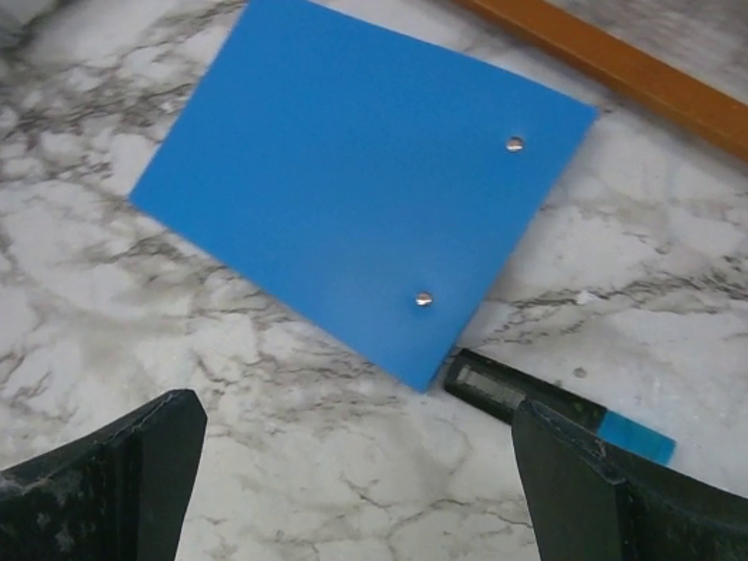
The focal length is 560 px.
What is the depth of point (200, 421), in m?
0.154
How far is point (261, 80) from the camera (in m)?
0.331
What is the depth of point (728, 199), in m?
0.264
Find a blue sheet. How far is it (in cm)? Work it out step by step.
Position in the image: (335, 162)
Edges: (275, 295), (431, 45)
Size in the image = sqrt((431 - 275)^2 + (295 - 45)^2) = 295 px
Actual size ≈ 15.8 cm
Distance from the camera = focal length * actual size / size in the image = 560 * 15.8 / 295 = 30.0 cm
